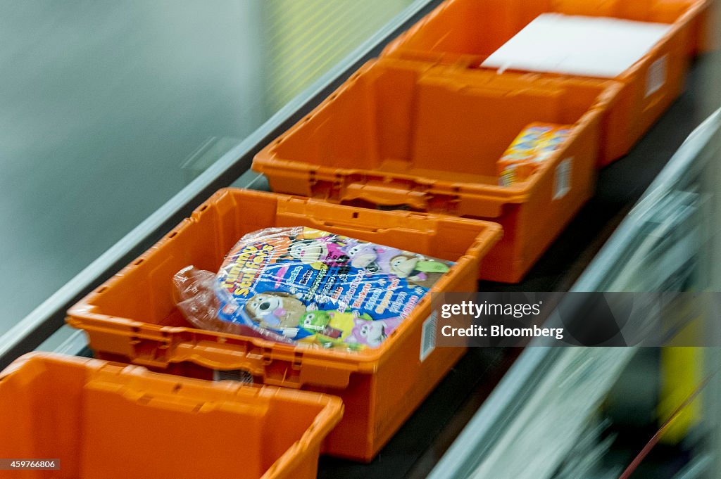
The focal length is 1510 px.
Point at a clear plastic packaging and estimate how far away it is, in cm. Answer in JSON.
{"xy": [308, 290], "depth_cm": 202.2}
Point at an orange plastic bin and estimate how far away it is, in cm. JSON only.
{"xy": [338, 373], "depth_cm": 180.3}
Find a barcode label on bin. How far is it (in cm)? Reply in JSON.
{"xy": [428, 335], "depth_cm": 192.8}
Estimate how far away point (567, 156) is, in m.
2.22
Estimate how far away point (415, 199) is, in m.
2.19
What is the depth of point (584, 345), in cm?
193.7
